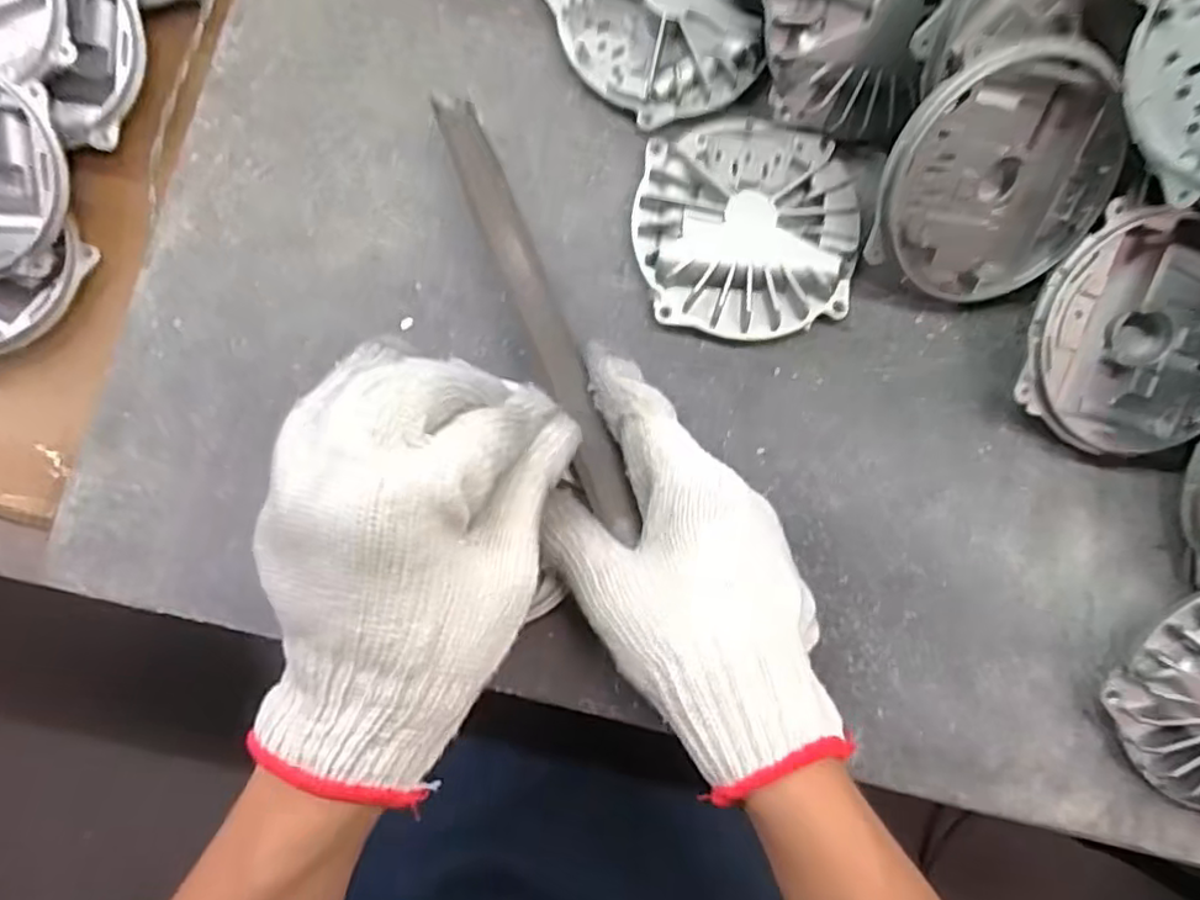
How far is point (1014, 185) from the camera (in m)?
0.329
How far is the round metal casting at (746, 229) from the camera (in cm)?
36.5
